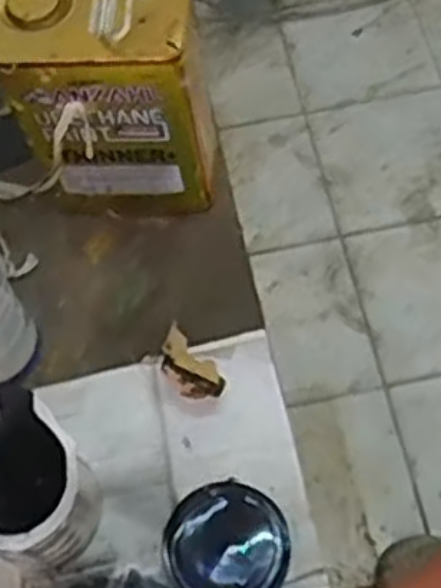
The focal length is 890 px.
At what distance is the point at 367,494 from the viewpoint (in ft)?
4.937

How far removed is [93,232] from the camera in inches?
35.32

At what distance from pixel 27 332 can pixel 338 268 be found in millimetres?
885

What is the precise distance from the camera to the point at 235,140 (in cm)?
176.4

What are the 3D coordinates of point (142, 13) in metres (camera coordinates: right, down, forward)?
(-0.064, -0.229, 0.705)

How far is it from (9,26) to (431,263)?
42.20 inches

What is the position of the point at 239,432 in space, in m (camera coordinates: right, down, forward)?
(0.017, 0.119, 0.787)

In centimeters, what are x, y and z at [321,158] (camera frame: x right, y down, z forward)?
(19.8, -26.7, 172.1)

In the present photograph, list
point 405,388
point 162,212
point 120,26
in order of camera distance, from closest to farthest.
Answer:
point 120,26, point 162,212, point 405,388

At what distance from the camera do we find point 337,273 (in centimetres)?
161.7

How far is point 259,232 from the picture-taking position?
1694mm

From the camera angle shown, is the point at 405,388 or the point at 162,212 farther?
the point at 405,388

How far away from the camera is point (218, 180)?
899mm

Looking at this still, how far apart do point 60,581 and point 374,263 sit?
3.315 feet

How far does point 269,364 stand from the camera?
0.800 meters

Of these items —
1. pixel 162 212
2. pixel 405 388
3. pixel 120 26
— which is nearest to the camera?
pixel 120 26

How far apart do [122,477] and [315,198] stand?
3.299 ft

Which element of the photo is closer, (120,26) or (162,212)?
(120,26)

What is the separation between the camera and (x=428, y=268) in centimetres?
161.1

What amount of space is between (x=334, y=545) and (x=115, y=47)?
99.4cm

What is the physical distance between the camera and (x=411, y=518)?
1.404 metres

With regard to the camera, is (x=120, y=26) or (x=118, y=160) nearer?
(x=120, y=26)

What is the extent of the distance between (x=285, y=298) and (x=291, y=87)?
1.541 ft
